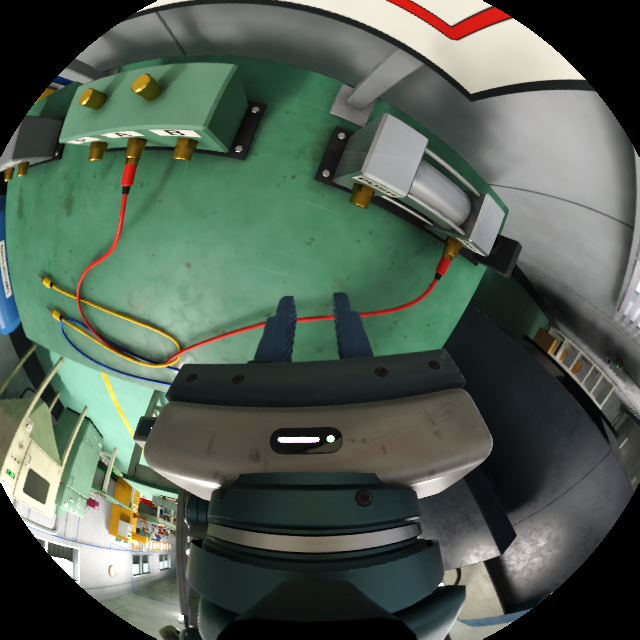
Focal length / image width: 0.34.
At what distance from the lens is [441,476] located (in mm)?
40

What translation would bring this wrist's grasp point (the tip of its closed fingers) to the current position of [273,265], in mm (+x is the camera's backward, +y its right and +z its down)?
(-116, -58, -62)

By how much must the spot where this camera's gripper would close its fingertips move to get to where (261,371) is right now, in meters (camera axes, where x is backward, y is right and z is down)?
(0.089, -0.017, 0.029)

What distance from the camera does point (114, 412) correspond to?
4.556 ft

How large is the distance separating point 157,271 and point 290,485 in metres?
0.323

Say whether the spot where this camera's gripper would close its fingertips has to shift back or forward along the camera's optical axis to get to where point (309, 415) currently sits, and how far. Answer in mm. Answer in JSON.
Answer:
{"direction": "back", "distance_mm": 106}

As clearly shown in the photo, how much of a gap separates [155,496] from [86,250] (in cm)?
157.7

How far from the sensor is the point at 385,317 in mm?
362

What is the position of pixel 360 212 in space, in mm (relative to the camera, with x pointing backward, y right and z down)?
(-263, 54, -144)

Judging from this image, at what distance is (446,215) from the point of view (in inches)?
7.85

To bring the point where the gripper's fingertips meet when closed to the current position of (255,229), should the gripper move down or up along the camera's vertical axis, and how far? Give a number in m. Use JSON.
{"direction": "up", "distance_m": 0.104}

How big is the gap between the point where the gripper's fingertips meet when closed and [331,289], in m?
0.157

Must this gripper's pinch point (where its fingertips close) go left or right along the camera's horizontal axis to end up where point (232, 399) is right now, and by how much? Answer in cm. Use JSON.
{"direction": "left", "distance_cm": 2.4}

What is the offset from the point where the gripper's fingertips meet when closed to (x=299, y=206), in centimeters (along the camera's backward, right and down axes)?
(-8.2, -2.1, -13.2)

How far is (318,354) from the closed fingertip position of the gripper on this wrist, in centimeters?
22.3

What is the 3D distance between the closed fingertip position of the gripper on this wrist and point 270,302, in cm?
15.8

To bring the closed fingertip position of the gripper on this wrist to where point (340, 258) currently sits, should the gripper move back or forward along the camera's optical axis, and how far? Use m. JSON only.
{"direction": "forward", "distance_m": 0.129}

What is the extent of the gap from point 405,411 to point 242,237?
0.266m

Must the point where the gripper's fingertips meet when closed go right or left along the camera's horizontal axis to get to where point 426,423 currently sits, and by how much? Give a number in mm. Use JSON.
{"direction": "right", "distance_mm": 34}

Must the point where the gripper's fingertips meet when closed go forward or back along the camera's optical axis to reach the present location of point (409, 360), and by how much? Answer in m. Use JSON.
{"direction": "back", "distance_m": 0.090}
